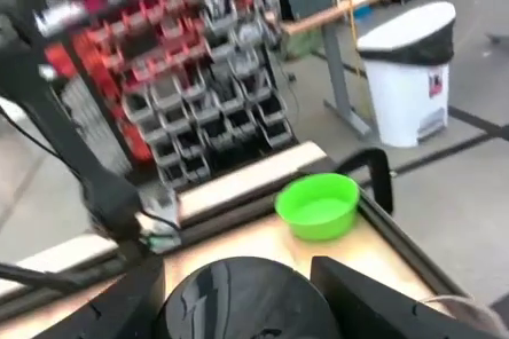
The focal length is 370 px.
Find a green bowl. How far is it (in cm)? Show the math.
Pixel: (318, 206)
Edge pixels: (274, 207), (357, 207)
Size in pixels = 357 − 274 = 83 px
Real size ≈ 11.7 cm
Distance = focal length × real size ÷ size in pixels = 370 × 11.7 ÷ 83 = 52.2 cm
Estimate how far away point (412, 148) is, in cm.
201.3
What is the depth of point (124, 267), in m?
0.658
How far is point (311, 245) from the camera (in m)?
0.539
